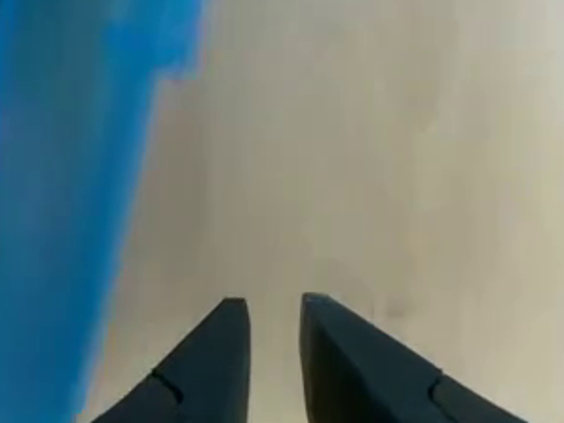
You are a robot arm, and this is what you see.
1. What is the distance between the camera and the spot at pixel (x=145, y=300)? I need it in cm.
12.8
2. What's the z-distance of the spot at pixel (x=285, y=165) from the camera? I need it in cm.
13.3
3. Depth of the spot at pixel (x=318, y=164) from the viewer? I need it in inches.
5.3
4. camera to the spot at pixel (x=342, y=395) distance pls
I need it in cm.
7.8
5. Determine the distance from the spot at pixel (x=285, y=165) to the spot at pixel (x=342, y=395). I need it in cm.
6.4
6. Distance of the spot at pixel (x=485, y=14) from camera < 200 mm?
yes
